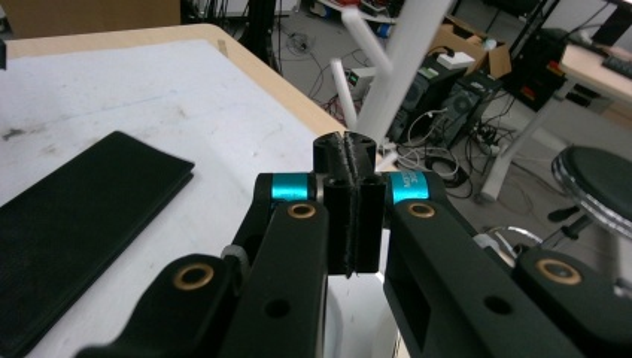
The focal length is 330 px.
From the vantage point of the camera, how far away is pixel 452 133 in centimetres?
158.9

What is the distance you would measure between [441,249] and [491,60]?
7.918 feet

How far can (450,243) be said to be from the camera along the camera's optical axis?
0.204 feet

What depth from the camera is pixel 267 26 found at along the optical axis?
136.2 cm

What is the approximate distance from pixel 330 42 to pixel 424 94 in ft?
4.005

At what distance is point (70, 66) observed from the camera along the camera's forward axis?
406mm

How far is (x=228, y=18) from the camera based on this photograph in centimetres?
189.6

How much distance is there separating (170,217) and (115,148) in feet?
0.290

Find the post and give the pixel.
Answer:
(406, 60)

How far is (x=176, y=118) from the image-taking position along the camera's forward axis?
38.5 cm

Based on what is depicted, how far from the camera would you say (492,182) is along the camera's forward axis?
4.887 feet

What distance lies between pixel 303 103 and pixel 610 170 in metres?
0.841

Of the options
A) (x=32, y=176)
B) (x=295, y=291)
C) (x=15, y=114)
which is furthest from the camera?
(x=15, y=114)

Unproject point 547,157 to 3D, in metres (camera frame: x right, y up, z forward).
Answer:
(1.318, 0.120, 1.827)

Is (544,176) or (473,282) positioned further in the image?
(544,176)

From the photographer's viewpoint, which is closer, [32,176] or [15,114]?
[32,176]

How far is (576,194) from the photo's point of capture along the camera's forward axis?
771mm

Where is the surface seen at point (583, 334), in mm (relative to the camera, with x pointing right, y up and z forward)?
(39, -23, 47)
